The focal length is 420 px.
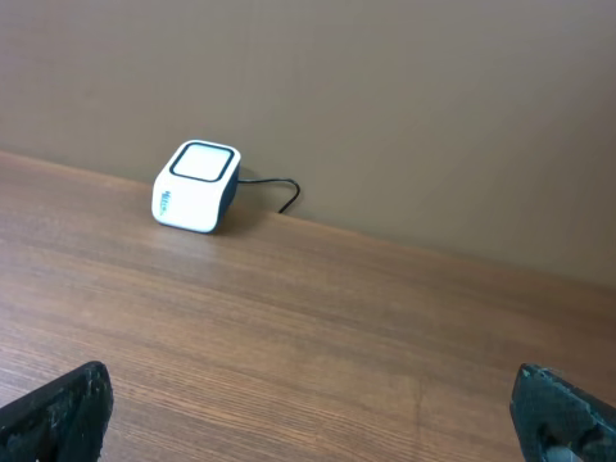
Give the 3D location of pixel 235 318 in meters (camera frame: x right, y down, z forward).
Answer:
(-0.070, 0.086, 0.407)

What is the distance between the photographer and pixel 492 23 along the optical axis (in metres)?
0.516

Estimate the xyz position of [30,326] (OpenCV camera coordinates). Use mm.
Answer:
(-234, 81, 351)

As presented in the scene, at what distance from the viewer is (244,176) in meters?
0.659

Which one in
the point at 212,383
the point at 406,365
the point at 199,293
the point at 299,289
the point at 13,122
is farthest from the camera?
the point at 13,122

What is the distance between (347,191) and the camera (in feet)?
2.099

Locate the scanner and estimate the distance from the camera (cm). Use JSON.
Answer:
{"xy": [199, 186], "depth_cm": 53.2}

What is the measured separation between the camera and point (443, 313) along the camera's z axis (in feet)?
1.564

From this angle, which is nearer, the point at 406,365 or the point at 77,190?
the point at 406,365

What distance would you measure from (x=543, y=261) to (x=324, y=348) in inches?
16.82

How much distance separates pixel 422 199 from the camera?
2.048ft

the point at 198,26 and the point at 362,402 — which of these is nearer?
the point at 362,402

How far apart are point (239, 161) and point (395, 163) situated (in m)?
0.226

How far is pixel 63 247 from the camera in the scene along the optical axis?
1.534ft

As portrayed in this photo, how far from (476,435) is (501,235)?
1.224 feet

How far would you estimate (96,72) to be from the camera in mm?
628

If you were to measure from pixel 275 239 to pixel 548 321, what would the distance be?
35.8 cm

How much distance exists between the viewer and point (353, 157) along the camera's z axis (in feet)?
2.021
